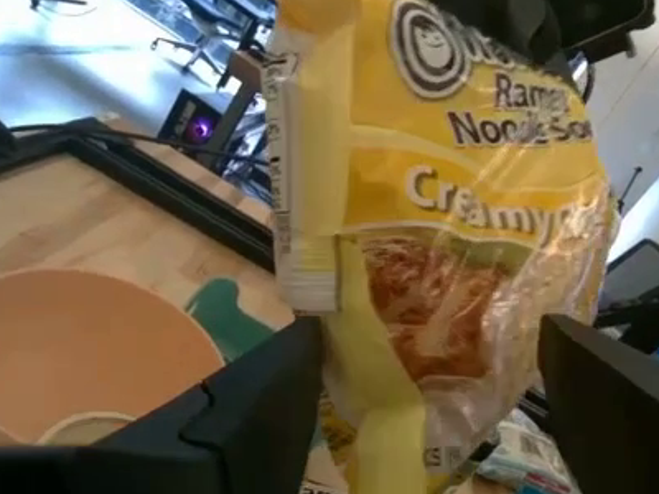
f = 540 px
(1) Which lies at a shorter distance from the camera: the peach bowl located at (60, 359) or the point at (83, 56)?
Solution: The peach bowl located at (60, 359) is closest.
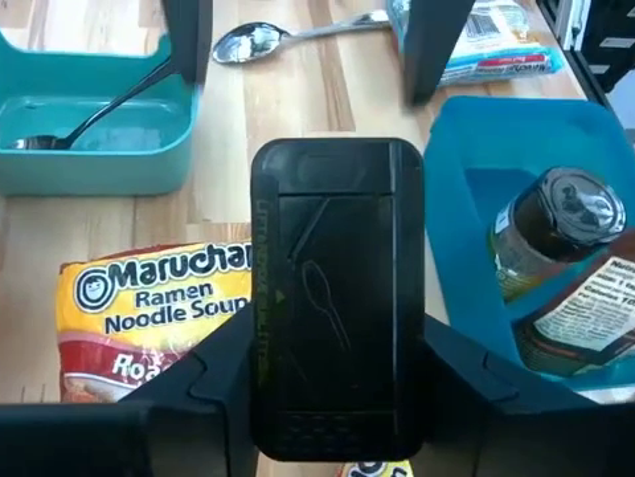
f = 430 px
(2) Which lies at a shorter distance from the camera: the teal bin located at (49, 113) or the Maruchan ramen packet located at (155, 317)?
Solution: The Maruchan ramen packet is closest.
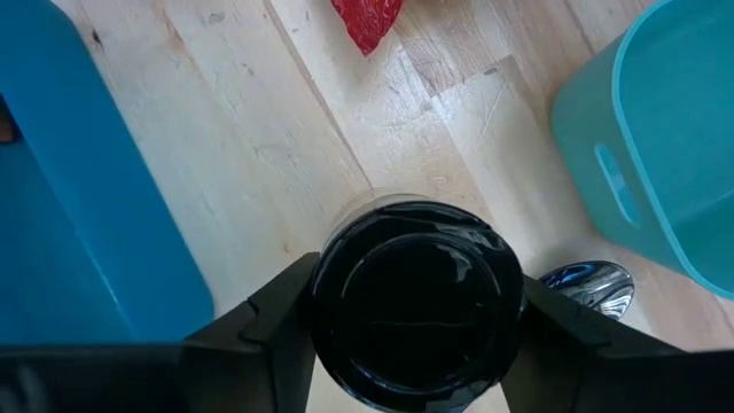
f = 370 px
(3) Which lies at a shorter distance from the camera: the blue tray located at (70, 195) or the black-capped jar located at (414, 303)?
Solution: The black-capped jar is closest.
